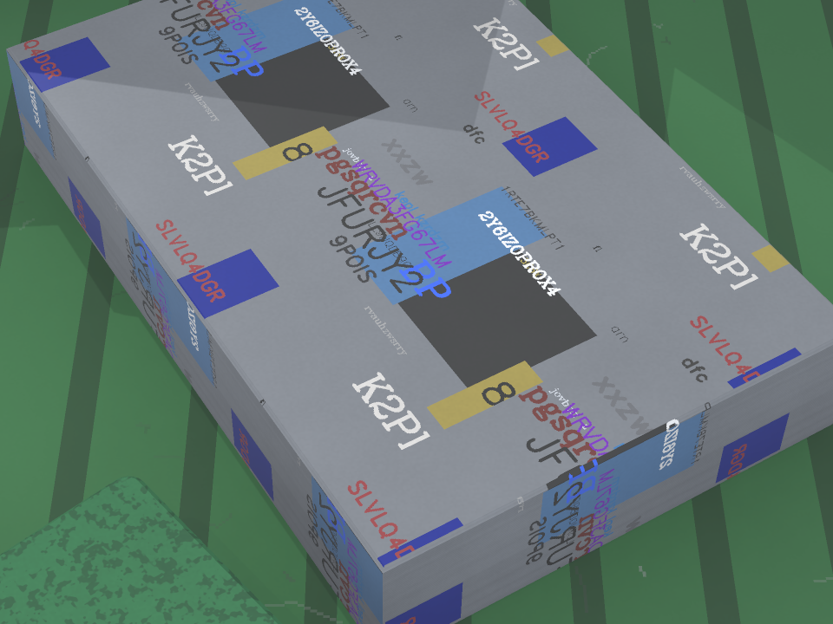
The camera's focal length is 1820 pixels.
What's the camera depth reading for point 569,255?

I'd estimate 37 centimeters.

Find the real distance, not the image one, between point 603,147 and point 517,373.

Estimated: 7 centimeters.

what depth is point 517,373 at

35 centimeters or so.

